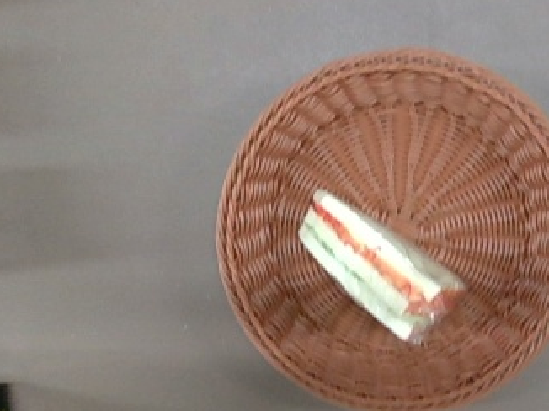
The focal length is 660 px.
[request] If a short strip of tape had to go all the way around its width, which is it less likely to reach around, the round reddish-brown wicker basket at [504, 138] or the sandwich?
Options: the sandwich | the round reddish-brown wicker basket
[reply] the round reddish-brown wicker basket
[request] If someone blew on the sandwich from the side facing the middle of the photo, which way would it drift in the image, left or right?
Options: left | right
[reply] right
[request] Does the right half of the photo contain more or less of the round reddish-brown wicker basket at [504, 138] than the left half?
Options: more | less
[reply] more
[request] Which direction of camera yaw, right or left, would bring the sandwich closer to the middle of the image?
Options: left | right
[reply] right
